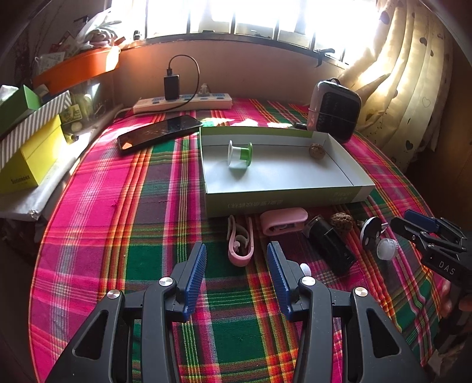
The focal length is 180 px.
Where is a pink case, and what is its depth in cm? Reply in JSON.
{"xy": [283, 221], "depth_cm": 16.7}
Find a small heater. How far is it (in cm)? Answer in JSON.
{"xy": [333, 112], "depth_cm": 30.5}
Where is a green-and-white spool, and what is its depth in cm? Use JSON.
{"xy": [240, 153], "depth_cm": 22.5}
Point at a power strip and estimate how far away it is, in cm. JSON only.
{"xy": [209, 103], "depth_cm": 40.1}
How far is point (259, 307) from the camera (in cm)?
13.1
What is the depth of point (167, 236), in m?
0.169
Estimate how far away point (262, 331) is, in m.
0.117
